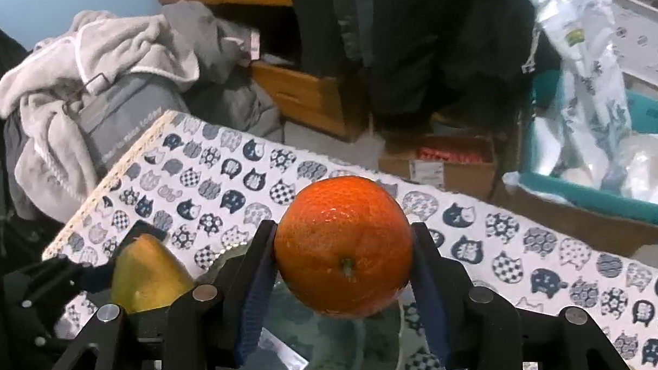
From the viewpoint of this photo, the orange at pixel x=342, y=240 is 9.1 centimeters away.
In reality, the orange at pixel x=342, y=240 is 4.4 centimeters wide.
